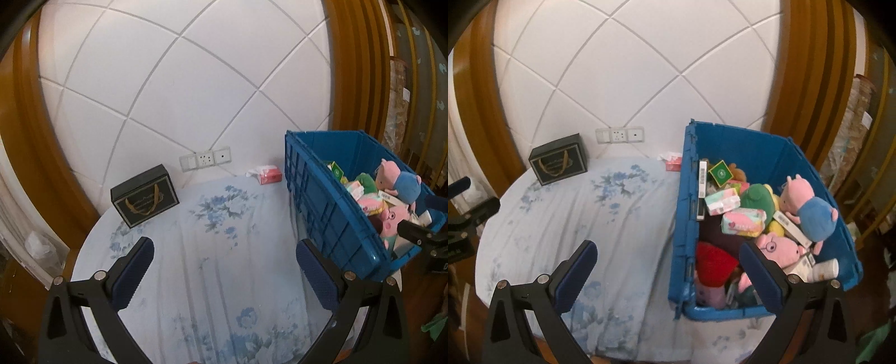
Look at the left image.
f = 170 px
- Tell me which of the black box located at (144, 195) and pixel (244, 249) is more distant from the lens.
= black box located at (144, 195)
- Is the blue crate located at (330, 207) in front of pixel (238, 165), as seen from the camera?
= yes
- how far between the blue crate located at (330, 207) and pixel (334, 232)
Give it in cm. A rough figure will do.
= 6
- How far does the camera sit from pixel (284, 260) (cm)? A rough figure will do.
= 52
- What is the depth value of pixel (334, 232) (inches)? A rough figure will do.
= 13
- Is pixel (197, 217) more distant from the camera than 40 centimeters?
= yes
